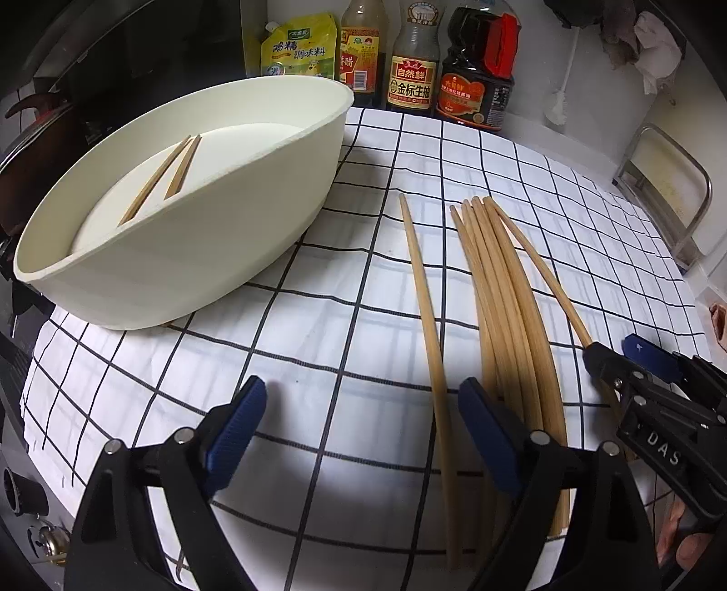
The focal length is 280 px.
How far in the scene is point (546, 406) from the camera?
0.388ft

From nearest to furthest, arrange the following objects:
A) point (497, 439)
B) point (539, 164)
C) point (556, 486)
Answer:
1. point (556, 486)
2. point (497, 439)
3. point (539, 164)

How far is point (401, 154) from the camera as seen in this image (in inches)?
10.00

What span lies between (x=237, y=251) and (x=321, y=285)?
55 mm

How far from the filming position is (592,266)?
0.614 ft

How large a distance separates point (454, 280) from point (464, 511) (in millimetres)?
129

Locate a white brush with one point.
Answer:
[561,100]

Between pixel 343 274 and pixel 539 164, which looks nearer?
pixel 343 274

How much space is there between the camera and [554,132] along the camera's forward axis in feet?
1.054

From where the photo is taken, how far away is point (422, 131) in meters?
0.268

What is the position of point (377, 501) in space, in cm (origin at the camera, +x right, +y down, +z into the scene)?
(0.6, 8.2, 9.6)

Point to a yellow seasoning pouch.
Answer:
[300,46]

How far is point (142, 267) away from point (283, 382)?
0.082 meters

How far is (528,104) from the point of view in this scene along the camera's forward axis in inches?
12.00

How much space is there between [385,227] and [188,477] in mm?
179

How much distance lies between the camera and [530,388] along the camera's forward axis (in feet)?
0.405

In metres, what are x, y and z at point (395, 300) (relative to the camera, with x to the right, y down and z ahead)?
(0.018, -0.003, 0.154)

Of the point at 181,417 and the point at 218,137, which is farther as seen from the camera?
the point at 218,137

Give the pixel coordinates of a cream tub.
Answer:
[205,255]

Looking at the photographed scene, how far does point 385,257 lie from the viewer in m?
0.172

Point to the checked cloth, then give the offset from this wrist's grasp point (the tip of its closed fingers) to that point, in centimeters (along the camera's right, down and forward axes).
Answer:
(318,318), offset (-2.3, -2.8, 1.4)
